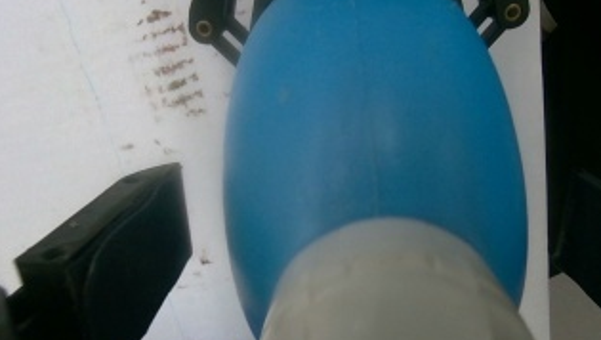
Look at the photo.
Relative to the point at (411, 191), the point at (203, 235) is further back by 25 centimetres.
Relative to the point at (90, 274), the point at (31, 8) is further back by 22 centimetres.
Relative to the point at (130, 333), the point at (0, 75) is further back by 23 centimetres.
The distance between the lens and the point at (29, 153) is 32 centimetres.
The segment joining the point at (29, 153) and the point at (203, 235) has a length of 14 centimetres.
